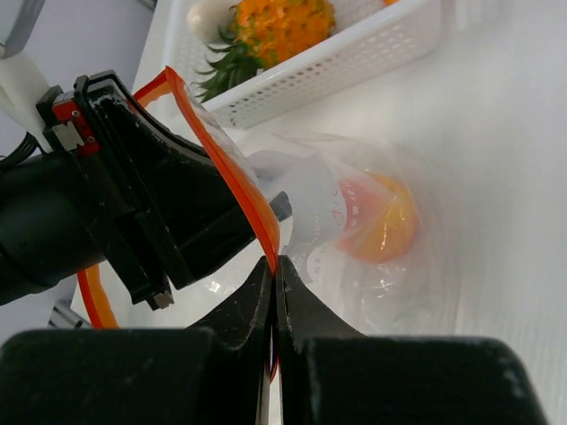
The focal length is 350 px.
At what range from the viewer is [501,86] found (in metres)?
0.289

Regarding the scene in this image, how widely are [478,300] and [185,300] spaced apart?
357 millimetres

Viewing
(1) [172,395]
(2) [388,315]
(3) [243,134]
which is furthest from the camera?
(3) [243,134]

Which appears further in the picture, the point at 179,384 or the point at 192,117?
the point at 192,117

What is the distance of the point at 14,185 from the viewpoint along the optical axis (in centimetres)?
13.9

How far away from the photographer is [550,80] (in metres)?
0.268

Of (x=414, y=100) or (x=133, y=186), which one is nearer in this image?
(x=133, y=186)

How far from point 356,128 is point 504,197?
0.158 meters

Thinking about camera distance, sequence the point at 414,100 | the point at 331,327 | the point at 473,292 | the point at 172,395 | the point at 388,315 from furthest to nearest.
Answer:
the point at 414,100 > the point at 388,315 > the point at 473,292 > the point at 331,327 > the point at 172,395

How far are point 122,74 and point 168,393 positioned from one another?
931 millimetres

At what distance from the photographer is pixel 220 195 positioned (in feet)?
0.580

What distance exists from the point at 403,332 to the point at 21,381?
30.1cm

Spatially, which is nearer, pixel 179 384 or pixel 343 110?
pixel 179 384

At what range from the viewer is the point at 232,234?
0.186 m

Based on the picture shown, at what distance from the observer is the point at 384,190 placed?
320 millimetres

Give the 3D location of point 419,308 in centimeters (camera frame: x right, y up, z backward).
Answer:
(11.2, -7.9, -28.9)

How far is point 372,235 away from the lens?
0.317 meters

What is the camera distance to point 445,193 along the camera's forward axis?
0.297 m

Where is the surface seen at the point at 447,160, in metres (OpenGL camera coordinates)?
(0.141, 0.045, -0.303)

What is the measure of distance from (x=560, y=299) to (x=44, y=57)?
35.05 inches

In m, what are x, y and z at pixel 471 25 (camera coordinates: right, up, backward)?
(0.171, 0.170, -0.317)

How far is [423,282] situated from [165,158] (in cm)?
23.2

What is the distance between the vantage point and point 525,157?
0.874 ft
